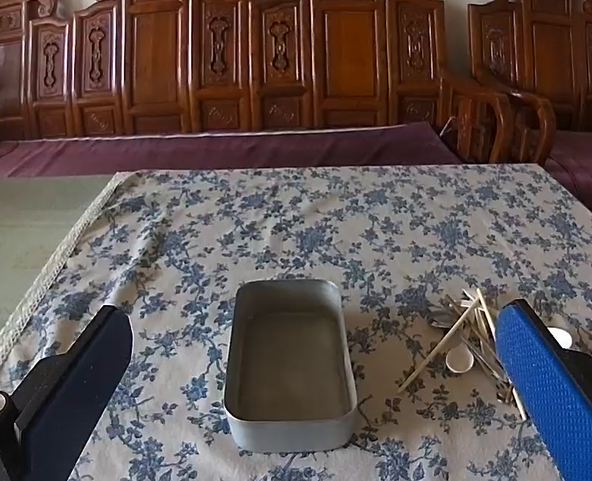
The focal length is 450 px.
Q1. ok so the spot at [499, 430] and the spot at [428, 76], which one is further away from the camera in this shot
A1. the spot at [428, 76]

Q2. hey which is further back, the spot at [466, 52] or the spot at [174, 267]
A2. the spot at [466, 52]

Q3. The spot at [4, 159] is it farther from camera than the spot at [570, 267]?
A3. yes

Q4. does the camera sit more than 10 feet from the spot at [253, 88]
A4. no

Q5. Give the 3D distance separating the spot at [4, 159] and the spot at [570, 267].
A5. 5.6 feet

